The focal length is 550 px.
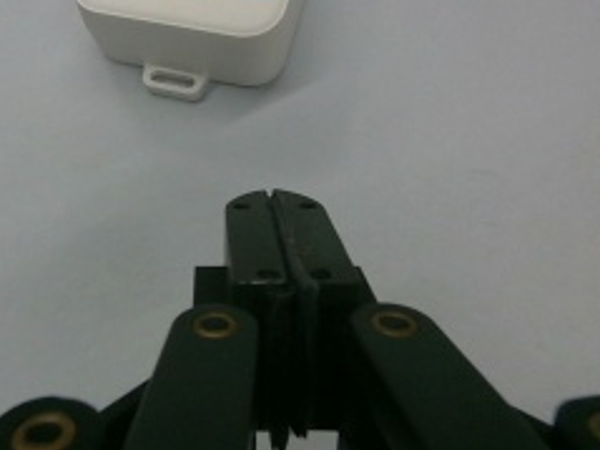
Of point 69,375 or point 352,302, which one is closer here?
point 352,302

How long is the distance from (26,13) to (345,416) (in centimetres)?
19.7

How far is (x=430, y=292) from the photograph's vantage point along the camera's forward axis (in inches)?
6.53

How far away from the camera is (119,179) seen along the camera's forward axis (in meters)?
0.175

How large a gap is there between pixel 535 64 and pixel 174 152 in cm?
12.6

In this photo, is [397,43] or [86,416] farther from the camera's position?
[397,43]

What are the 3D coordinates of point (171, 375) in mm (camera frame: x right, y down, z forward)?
(-15, 17, 62)

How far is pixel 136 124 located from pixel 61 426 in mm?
141

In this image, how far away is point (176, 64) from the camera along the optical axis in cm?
17.9

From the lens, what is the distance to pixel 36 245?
0.546 ft

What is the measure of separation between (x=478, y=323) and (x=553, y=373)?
22 millimetres

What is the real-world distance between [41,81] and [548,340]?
185 millimetres

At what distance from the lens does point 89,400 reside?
15.2 centimetres

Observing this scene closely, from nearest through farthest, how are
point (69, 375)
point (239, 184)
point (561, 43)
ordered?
1. point (69, 375)
2. point (239, 184)
3. point (561, 43)

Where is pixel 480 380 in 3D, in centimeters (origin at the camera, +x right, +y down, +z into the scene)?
(2.0, 1.7, 6.5)

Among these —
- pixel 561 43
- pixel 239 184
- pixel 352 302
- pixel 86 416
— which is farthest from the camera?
pixel 561 43

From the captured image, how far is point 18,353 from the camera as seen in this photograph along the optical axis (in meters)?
0.155

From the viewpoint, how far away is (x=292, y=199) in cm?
11.9

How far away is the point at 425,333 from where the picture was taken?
0.074m

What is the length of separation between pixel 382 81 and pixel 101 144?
3.89 inches

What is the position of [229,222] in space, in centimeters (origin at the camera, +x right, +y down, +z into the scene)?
(-1.4, -0.1, 10.2)

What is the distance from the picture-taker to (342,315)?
0.082 metres
